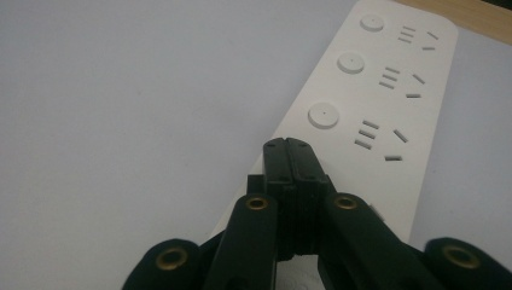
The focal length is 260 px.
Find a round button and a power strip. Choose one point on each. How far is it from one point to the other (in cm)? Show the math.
Round button: pixel (323, 115), depth ≈ 13.1 cm
Power strip: pixel (364, 112), depth ≈ 13.4 cm
Gap across the image ≈ 2.2 cm
Depth gap = 13.4 - 13.1 = 0.3 cm
Total distance = √(gap across the image² + depth gap²) = √(2.2² + 0.3²) = 2.2 cm
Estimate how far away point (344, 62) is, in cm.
15.1
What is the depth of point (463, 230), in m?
0.13
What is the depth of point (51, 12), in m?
0.23
